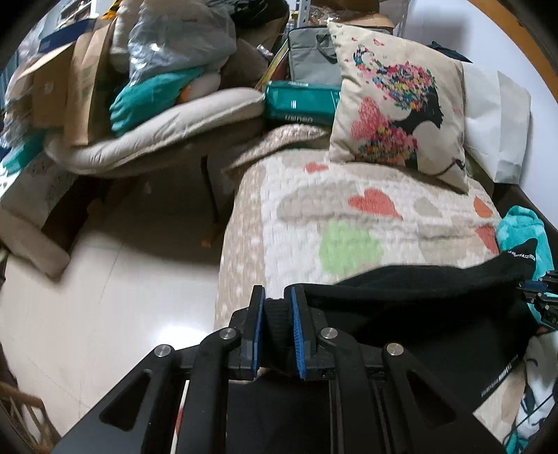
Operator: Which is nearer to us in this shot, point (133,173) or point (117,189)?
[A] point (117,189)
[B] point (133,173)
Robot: [B] point (133,173)
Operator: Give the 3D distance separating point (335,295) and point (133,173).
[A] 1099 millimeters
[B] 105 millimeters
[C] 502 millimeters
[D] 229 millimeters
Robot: [C] 502 millimeters
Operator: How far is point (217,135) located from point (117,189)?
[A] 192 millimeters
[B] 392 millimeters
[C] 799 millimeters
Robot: [C] 799 millimeters
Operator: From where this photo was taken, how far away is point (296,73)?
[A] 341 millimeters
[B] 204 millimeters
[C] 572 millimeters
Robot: [C] 572 millimeters
